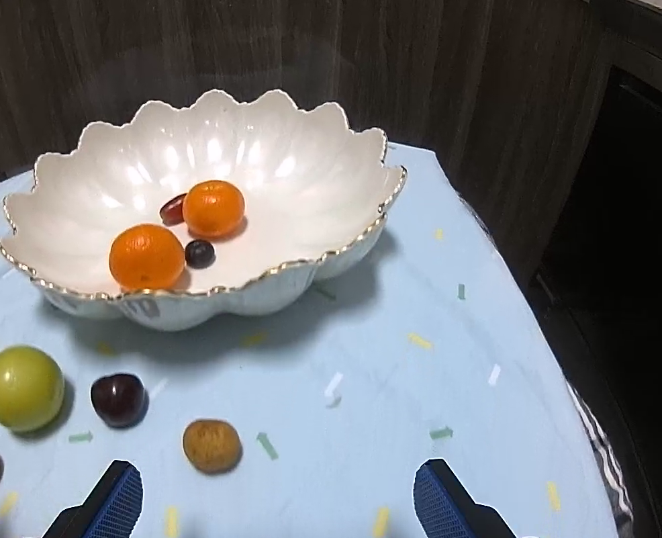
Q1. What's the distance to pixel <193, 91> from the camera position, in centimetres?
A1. 53.4

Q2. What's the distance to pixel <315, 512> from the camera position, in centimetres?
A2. 16.4

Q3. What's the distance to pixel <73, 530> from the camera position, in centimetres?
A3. 6.2

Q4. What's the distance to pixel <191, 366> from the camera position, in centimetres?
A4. 22.1

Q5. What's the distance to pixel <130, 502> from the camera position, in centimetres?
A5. 8.8

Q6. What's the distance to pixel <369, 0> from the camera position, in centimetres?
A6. 48.4

